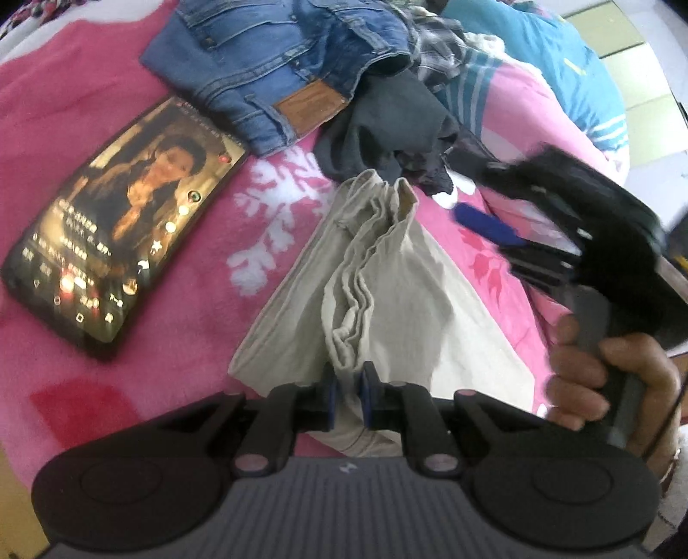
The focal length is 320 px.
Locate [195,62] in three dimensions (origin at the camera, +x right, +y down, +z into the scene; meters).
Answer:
(-0.098, -0.154, 0.153)

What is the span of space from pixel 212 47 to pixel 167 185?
0.116 m

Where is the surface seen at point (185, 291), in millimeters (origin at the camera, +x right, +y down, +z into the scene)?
(-78, -3, 144)

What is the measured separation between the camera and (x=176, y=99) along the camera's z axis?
0.150m

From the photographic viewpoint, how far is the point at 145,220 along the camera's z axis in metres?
0.130

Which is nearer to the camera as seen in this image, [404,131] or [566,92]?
[404,131]

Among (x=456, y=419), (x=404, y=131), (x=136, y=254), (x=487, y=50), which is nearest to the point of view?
(x=456, y=419)

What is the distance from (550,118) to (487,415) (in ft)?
1.553

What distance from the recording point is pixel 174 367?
0.132 meters

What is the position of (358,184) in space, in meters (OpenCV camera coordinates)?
(0.009, -0.083, 0.227)

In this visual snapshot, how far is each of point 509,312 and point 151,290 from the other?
47.3 centimetres

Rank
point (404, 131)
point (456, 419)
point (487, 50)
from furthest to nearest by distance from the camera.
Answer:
point (487, 50) → point (404, 131) → point (456, 419)

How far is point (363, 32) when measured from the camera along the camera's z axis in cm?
19.7

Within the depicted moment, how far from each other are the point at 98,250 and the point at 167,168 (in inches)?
2.30

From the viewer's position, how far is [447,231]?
0.369 meters

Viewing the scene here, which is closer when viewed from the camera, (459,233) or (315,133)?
(315,133)

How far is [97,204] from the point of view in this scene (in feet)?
0.370

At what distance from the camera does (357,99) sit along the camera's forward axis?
0.765ft

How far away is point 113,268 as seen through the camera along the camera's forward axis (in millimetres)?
115

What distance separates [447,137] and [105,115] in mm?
287

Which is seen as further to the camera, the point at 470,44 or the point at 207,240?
the point at 470,44

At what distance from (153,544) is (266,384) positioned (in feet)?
0.373

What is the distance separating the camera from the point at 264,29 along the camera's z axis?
18.3 centimetres
